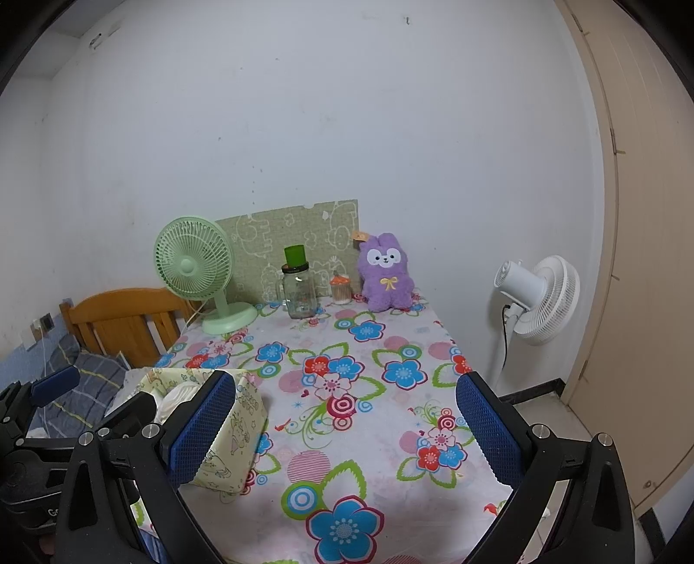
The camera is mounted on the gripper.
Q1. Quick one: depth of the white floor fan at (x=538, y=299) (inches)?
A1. 24.7 in

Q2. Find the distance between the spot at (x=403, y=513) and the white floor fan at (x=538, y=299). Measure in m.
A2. 0.684 m

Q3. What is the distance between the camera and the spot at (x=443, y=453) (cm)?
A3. 28.6 cm

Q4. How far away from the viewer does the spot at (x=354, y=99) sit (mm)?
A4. 601 mm

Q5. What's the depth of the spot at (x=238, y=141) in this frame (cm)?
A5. 63.7 cm

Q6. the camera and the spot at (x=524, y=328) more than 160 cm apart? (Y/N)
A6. N

